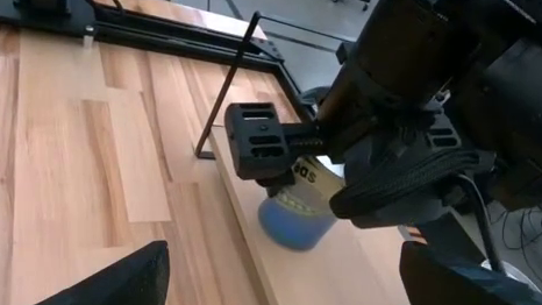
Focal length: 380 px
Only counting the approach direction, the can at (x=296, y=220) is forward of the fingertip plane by 8.0 inches.
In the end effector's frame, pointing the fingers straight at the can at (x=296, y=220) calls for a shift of 1.0 inches right and 3.4 inches down.
